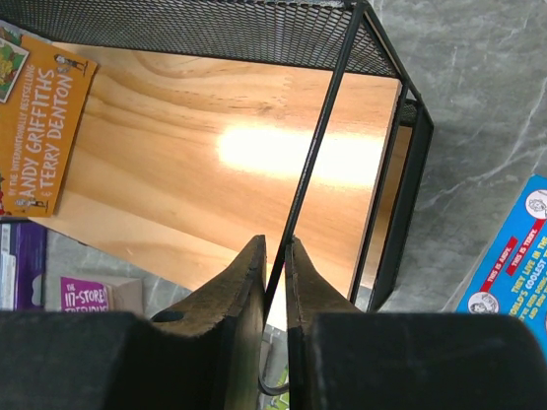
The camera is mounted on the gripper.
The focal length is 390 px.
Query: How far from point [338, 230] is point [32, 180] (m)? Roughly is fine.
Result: The distance is about 0.24 m.
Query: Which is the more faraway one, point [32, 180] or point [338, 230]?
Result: Looks like point [32, 180].
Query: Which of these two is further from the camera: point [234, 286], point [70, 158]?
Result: I think point [70, 158].
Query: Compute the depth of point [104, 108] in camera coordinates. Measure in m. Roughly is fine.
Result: I'd estimate 0.29 m.
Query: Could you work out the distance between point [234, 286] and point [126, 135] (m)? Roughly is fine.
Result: Approximately 0.22 m.
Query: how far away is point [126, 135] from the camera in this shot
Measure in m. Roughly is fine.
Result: Roughly 0.28 m.
